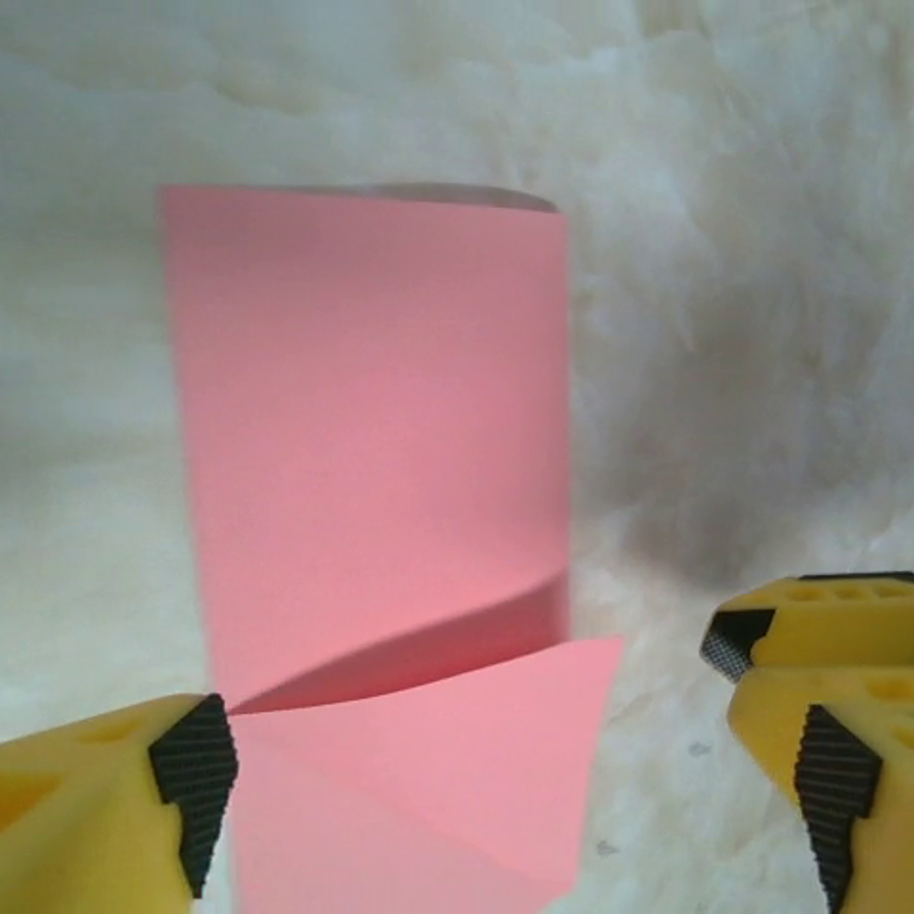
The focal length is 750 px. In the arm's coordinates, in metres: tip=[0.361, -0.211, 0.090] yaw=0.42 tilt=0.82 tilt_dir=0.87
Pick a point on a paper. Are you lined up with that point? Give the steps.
Paper: pixel (372, 343)
Where the gripper would land if lowered straight down: (248, 597)
Gap right in the image ~ 0.029 m
Gap up in the image ~ 0.050 m
Image right, in the arm's axes = (cos(yaw), sin(yaw)) = (cos(0.42), sin(0.42)) = (0.913, 0.408)
Image up, in the arm's axes = (-sin(yaw), cos(yaw)) = (-0.408, 0.913)
Move = gap right * image right + gap up * image up = 0.029 * (0.913, 0.408) + 0.050 * (-0.408, 0.913) = (0.006, 0.057) m
Goal = tip + move = (0.361, -0.211) + (0.006, 0.057) = (0.367, -0.154) m
Length of the move = sqrt(0.006**2 + 0.057**2) = 0.057 m
Lined up (within 0.02 m)? 0.057 >= 0.02, so no
